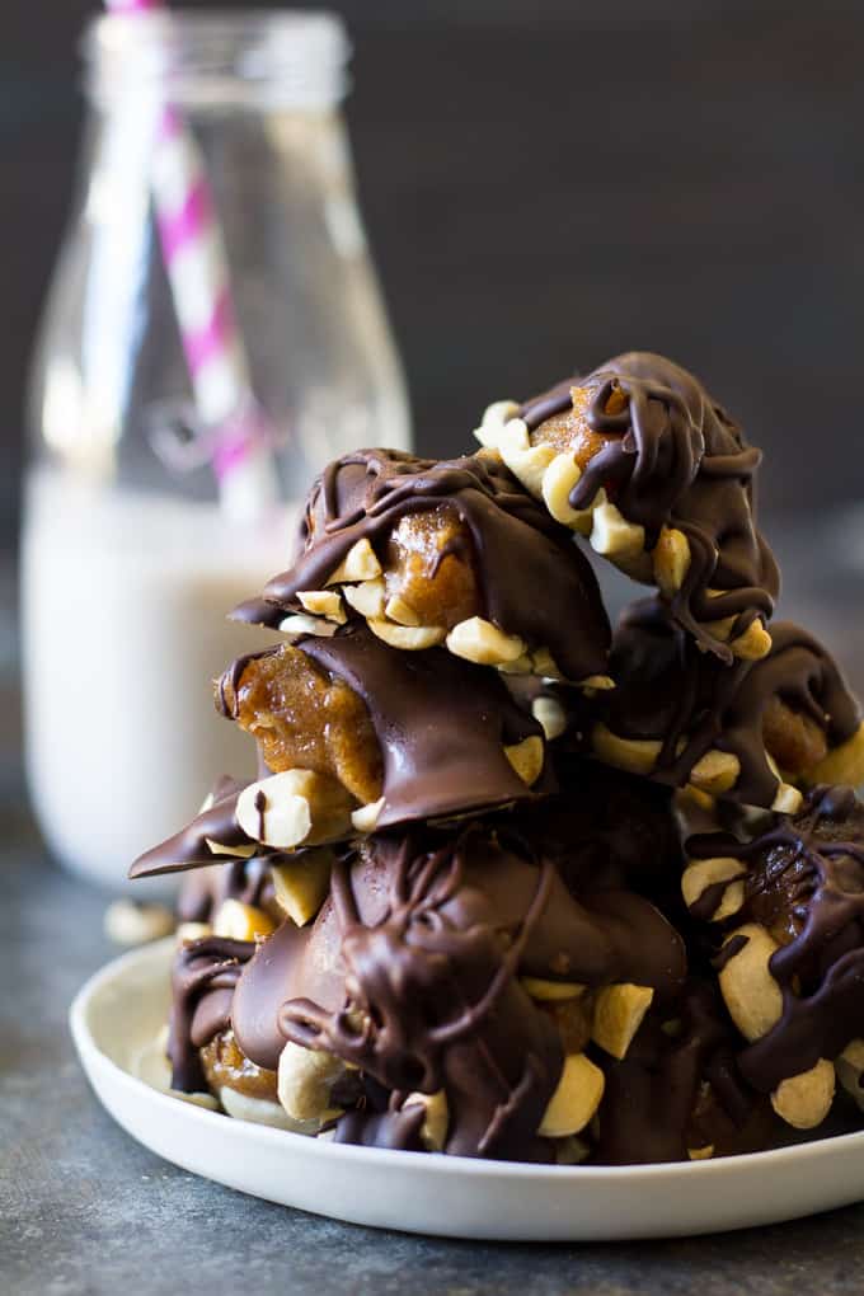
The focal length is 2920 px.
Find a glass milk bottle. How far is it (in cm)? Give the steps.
Pixel: (184, 405)
Edge pixels: (101, 879), (256, 17)
Apparent span = √((256 - 101)² + (879 - 17)²) = 876 px
Physical span ≈ 13.8 cm
Distance from the camera = focal length × physical span / apparent span = 2920 × 13.8 / 876 = 46.0 cm
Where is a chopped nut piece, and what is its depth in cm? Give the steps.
Pixel: (751, 984)
Edge pixels: (749, 923), (751, 1042)
Apparent span = √((751 - 749)² + (1042 - 923)²) = 119 px
Physical span ≈ 1.3 cm
Distance from the camera = focal length × physical span / apparent span = 2920 × 1.3 / 119 = 31.9 cm
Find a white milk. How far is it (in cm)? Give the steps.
Pixel: (131, 662)
Edge pixels: (108, 884), (146, 496)
Apparent span = √((146 - 108)² + (884 - 496)²) = 390 px
Physical span ≈ 6.1 cm
Distance from the camera = focal length × physical span / apparent span = 2920 × 6.1 / 390 = 45.7 cm
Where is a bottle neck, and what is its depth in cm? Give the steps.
Pixel: (217, 60)
Edge pixels: (85, 57), (344, 60)
Apparent span = √((344 - 85)² + (60 - 57)²) = 259 px
Physical span ≈ 4.1 cm
Distance from the camera = focal length × physical span / apparent span = 2920 × 4.1 / 259 = 46.2 cm
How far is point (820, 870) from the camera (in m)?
0.332
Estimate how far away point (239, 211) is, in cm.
46.5
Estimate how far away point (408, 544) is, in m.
0.324
